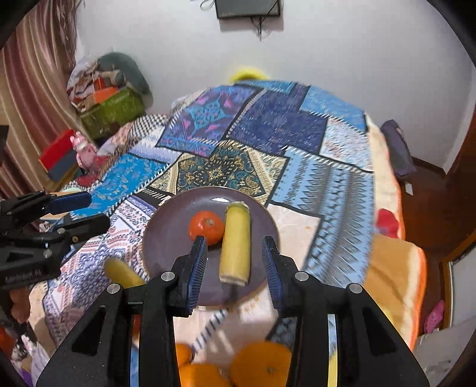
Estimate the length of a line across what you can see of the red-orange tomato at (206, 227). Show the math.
Real size ≈ 4.6 cm
Opposite edges: (190, 222), (223, 233)
Size in pixels = √((223 - 190)² + (233 - 222)²) = 35 px
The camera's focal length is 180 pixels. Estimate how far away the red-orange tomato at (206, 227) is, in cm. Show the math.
Distance from the camera = focal length · real size / size in pixels = 180 · 4.6 / 35 = 23.7 cm
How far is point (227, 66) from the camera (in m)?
1.066
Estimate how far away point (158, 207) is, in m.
0.297
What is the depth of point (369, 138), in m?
0.365
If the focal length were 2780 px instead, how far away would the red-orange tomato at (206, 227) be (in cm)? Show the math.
Distance from the camera = focal length · real size / size in pixels = 2780 · 4.6 / 35 = 365.4 cm
